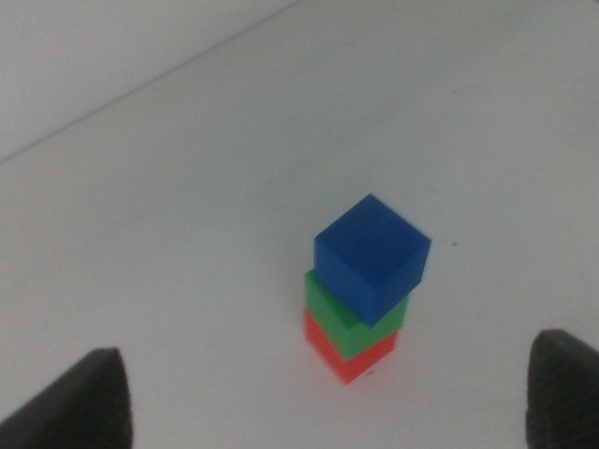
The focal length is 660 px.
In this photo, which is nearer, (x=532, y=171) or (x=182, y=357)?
(x=182, y=357)

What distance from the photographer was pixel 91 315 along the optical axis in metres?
0.527

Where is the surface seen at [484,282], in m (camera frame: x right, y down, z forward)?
(0.151, 0.047, 0.538)

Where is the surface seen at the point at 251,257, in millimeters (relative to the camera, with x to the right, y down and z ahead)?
(-41, 28, 561)

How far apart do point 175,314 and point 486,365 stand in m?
0.242

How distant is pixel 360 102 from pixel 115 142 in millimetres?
249

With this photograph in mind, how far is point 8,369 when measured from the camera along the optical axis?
50.0 centimetres

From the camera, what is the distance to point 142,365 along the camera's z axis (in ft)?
1.626

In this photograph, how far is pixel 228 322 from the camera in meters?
0.518

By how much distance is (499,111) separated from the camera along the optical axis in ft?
2.191

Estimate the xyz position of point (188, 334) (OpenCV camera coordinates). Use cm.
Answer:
(-8.5, 8.5, 51.2)

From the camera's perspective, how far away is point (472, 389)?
1.573ft

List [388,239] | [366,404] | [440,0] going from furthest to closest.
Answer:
1. [440,0]
2. [366,404]
3. [388,239]

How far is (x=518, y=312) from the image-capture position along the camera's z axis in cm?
51.9

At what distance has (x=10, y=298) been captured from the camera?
1.772 feet

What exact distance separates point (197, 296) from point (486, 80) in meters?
0.386

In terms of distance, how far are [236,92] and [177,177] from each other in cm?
12.6

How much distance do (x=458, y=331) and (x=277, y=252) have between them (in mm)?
163

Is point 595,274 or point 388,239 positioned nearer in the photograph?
point 388,239

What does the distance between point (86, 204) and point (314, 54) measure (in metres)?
0.296

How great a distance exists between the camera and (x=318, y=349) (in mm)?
491

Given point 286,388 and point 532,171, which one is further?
point 532,171

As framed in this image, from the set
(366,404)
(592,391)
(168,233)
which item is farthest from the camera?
(168,233)
